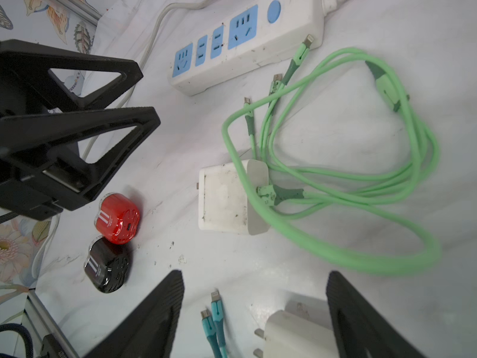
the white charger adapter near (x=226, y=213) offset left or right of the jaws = 2.3 centimetres left
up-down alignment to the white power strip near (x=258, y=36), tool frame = 10.9 centimetres up
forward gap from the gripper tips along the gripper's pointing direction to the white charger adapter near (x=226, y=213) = 6.3 centimetres
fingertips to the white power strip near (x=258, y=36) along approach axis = 15.2 centimetres
